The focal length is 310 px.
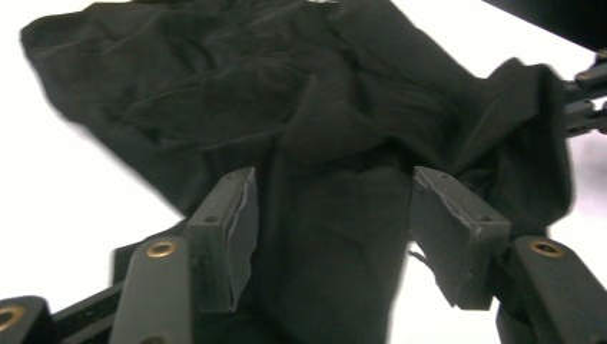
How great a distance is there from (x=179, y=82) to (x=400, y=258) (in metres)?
0.186

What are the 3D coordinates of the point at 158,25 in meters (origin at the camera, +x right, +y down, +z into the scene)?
(-0.119, -0.120, 0.252)

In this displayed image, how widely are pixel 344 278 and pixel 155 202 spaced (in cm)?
11.1

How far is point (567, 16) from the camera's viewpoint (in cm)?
38.5

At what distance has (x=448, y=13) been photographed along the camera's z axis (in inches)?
15.04

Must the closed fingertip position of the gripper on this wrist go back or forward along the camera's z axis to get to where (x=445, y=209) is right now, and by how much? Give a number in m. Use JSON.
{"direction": "back", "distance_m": 0.036}

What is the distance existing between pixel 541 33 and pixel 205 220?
48.9 centimetres

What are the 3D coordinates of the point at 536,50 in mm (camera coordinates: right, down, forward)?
(271, -142, 360)

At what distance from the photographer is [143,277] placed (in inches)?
2.31

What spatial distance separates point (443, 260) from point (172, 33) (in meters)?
0.262

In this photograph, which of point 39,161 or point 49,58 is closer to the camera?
point 39,161

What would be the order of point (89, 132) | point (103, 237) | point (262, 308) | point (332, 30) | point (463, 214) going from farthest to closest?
point (332, 30) > point (89, 132) > point (103, 237) > point (262, 308) > point (463, 214)

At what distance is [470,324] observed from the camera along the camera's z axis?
165 millimetres

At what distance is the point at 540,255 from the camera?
0.199ft

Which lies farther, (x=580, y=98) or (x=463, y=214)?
(x=580, y=98)

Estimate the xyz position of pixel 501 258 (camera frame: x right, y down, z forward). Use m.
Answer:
(0.043, 0.019, 0.067)

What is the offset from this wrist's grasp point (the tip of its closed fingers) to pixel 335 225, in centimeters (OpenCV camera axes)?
(0.8, 2.1, 5.4)

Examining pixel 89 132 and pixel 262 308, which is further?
pixel 89 132

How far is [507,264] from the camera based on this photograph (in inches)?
2.55

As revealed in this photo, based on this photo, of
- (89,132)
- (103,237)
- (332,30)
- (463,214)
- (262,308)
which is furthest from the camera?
(332,30)

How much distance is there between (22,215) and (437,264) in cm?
19.5

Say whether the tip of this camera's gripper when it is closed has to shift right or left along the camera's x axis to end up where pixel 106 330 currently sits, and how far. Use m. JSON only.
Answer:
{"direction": "left", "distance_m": 0.047}

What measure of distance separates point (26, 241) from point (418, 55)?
313 mm

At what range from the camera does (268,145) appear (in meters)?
0.184

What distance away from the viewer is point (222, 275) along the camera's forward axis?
0.066m

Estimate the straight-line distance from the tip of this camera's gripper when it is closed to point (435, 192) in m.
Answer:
0.040

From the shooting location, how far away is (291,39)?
0.267 meters
